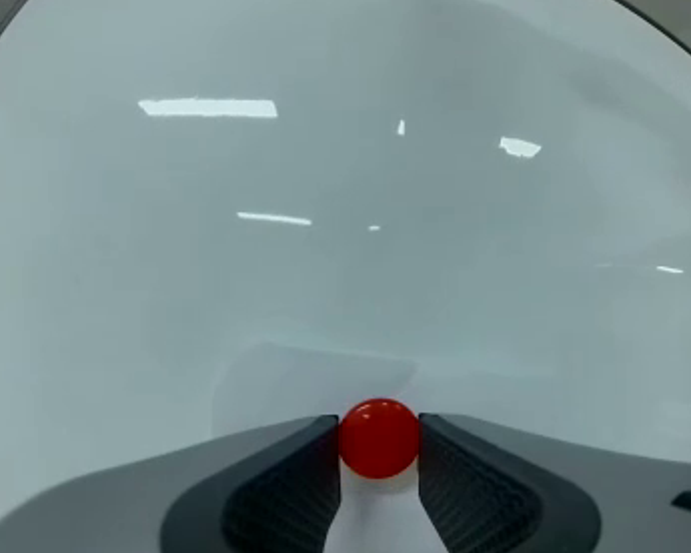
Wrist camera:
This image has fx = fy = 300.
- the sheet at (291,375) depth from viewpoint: 13cm
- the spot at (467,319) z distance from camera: 14cm
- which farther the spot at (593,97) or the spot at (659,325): the spot at (593,97)
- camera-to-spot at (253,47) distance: 16cm
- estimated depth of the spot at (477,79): 16cm
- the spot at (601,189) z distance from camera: 15cm
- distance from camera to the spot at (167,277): 14cm
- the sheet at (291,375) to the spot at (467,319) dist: 9cm
